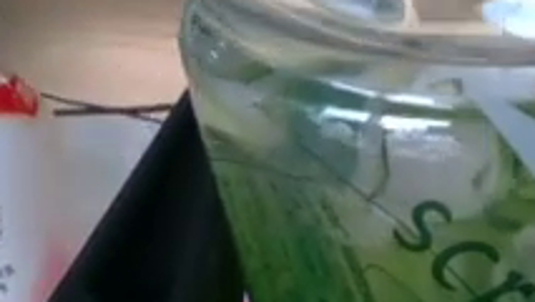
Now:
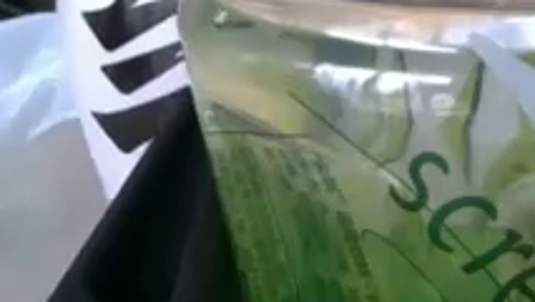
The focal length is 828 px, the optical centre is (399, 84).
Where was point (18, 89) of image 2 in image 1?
out of view
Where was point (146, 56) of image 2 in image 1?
out of view
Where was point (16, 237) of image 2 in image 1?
out of view
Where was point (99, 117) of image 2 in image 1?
out of view
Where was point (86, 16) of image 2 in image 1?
out of view
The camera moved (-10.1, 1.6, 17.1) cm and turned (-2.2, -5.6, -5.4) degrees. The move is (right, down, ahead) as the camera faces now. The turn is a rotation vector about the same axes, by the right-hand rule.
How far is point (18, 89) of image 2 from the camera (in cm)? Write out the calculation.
Match in image 1: out of view, so can't triangulate
Depth: about 20.8 cm
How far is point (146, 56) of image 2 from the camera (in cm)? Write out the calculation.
Match in image 1: out of view, so can't triangulate
Depth: about 14.6 cm
